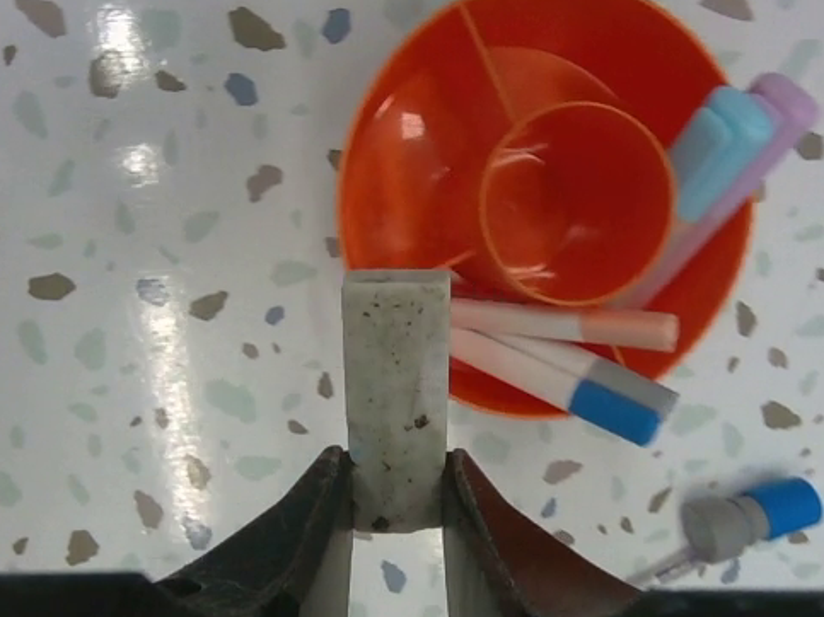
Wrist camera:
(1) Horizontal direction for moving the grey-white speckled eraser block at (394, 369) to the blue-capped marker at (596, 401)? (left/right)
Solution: right
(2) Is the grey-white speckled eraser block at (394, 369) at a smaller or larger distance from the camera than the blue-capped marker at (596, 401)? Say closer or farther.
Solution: closer
